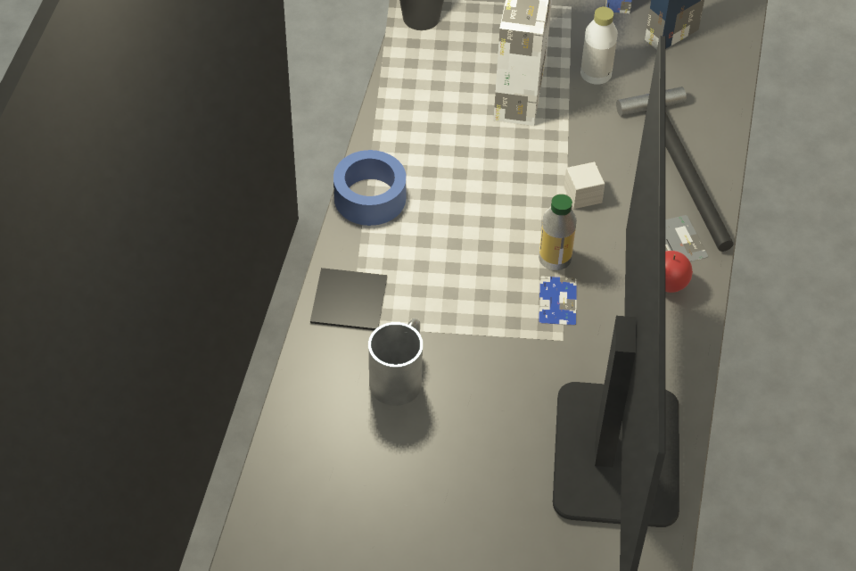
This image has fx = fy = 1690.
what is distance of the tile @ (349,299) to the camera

approximately 8.1 feet

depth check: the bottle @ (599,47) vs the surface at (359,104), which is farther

the surface at (359,104)

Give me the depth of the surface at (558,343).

approximately 8.0 feet

